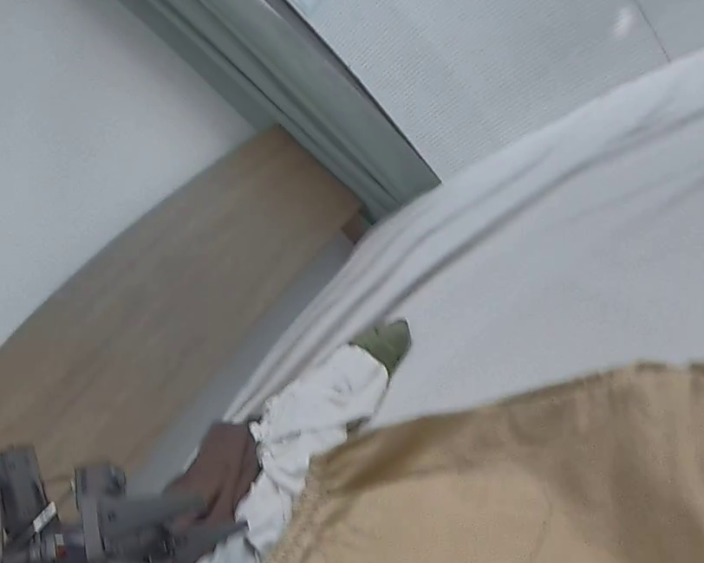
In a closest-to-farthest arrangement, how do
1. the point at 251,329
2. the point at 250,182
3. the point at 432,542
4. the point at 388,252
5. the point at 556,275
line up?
1. the point at 432,542
2. the point at 556,275
3. the point at 388,252
4. the point at 251,329
5. the point at 250,182

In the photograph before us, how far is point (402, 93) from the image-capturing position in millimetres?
1395

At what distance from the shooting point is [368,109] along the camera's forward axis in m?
1.371

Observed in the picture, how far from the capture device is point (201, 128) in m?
1.413

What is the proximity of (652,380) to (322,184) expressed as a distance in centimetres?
136.6

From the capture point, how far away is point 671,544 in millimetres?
126

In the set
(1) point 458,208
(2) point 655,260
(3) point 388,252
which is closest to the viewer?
(2) point 655,260

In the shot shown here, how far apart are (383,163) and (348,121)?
0.162m

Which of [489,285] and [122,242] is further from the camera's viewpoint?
[122,242]

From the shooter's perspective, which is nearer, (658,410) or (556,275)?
(658,410)

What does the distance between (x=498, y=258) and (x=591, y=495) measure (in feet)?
1.277

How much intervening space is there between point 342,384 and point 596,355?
11.24 inches

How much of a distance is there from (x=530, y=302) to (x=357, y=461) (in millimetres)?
219

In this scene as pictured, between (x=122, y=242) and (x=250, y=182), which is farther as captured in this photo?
(x=250, y=182)

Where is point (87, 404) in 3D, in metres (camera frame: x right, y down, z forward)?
(-0.581, 0.229, 0.899)

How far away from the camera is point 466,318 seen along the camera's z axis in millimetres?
482

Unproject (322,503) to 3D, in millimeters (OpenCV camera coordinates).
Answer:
(-26, 164, 313)

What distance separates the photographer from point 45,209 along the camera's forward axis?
1.076m

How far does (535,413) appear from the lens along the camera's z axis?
24.4 cm

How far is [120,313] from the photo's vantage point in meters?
1.021

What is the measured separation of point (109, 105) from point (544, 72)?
1.178 metres

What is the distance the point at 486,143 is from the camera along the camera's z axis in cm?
132.4

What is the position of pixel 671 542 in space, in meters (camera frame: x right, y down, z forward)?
(0.125, 0.095, 0.127)
